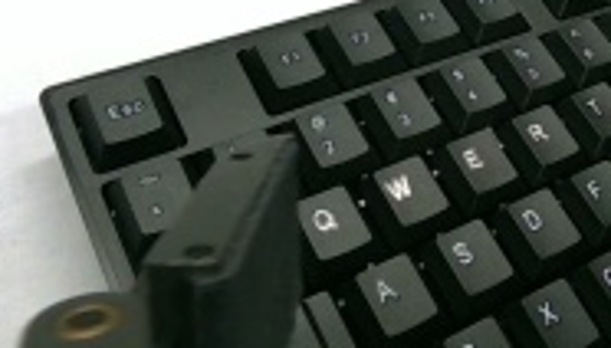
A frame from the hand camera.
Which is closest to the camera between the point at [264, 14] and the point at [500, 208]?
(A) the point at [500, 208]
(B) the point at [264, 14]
(A)
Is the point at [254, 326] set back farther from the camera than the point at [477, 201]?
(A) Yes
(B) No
(B)
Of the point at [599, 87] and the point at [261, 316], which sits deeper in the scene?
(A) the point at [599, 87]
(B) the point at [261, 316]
(A)
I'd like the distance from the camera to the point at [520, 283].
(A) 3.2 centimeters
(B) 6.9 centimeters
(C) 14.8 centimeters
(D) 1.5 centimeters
(C)
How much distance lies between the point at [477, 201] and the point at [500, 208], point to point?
0.7 centimeters.
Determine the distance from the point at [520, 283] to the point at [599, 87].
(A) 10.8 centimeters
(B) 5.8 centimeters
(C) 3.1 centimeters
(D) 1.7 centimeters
(B)
